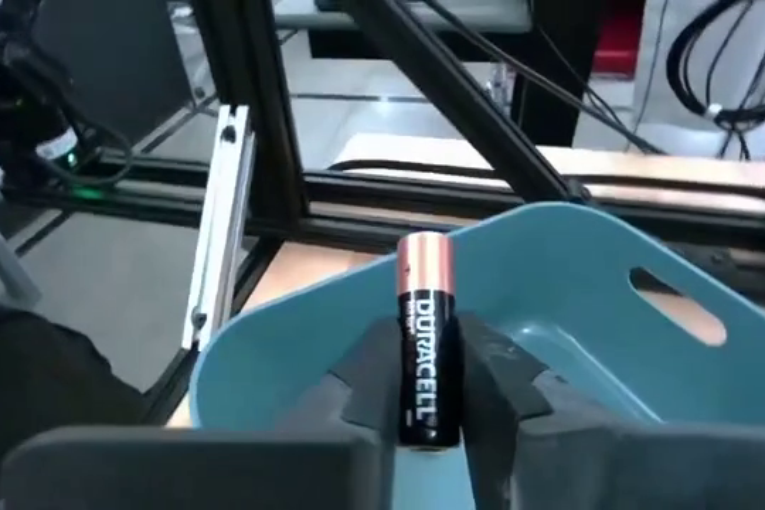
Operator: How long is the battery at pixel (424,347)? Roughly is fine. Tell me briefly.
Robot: I'd say 2in.
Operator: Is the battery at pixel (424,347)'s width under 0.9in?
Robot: yes
